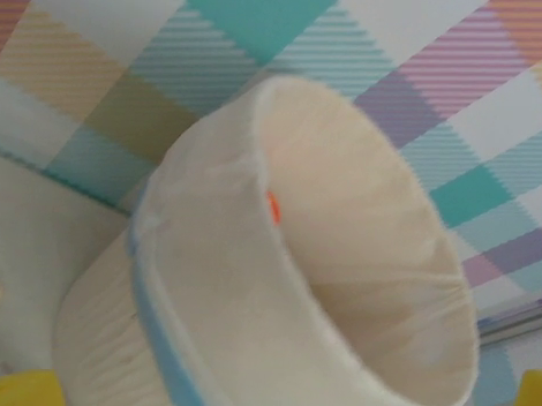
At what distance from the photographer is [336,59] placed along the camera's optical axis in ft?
1.35

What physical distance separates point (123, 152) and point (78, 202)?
0.08m

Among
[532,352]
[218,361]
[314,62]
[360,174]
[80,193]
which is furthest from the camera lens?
[532,352]

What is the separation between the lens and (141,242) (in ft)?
0.98

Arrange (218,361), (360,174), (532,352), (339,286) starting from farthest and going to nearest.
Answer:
(532,352)
(339,286)
(360,174)
(218,361)

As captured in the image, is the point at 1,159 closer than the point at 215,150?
No

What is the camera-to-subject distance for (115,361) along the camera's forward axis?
0.34m

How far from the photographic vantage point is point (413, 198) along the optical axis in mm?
436

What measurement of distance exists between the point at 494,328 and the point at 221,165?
0.76 meters

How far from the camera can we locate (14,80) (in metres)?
0.43

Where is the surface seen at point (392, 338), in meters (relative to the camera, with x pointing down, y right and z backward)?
(0.126, 0.113, -0.411)

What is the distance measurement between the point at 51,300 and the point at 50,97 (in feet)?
0.64

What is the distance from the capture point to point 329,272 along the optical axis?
0.48 m

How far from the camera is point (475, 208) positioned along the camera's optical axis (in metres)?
0.57

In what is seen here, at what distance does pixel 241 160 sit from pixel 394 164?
23.2cm

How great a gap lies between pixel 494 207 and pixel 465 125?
15.7 cm

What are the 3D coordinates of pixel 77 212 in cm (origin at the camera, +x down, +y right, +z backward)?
(1.1, -21.3, -50.4)

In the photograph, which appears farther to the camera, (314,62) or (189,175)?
(314,62)

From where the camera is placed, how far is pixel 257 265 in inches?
9.09

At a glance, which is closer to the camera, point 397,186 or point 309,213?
point 397,186

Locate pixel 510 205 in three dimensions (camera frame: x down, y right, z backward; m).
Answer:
(0.004, 0.306, -0.567)

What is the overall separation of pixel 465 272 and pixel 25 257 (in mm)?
595

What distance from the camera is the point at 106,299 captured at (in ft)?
1.16
